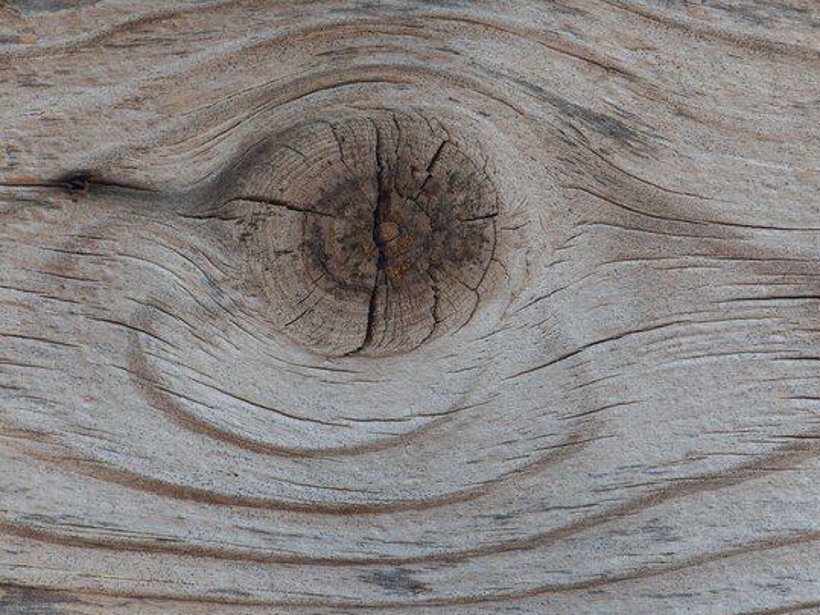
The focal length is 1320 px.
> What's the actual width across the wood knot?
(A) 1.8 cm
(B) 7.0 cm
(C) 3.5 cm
C
